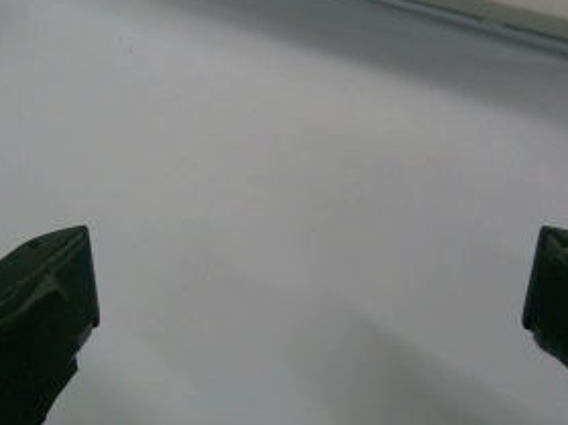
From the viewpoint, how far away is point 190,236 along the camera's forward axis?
176 mm

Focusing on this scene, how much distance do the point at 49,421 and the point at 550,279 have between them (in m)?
0.152

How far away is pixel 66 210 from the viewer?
0.630 ft

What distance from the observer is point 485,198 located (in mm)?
167

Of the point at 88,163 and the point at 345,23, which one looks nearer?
the point at 88,163

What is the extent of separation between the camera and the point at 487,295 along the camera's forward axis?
0.147m

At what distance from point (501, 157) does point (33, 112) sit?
0.230 meters

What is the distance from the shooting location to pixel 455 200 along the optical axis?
0.553ft

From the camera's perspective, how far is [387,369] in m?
0.139

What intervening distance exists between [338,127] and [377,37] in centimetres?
6.4

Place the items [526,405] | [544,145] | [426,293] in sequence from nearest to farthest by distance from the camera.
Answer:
1. [526,405]
2. [426,293]
3. [544,145]

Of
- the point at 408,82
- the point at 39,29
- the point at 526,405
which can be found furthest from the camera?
the point at 39,29

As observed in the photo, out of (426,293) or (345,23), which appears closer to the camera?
(426,293)

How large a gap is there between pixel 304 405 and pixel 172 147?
0.417 ft

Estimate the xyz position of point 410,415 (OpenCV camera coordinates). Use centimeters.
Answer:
(3.7, 6.0, 13.0)

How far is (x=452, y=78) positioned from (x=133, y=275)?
0.164 m

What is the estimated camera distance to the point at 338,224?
6.68 inches

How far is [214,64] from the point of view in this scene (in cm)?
23.4

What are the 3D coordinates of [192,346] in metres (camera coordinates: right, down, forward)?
(-0.032, 0.046, 0.151)

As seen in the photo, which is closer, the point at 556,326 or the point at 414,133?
the point at 556,326

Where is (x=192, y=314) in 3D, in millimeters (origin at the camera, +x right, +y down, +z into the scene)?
(-33, 36, 157)

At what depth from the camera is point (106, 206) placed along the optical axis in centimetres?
19.0

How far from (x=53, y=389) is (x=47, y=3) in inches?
12.30
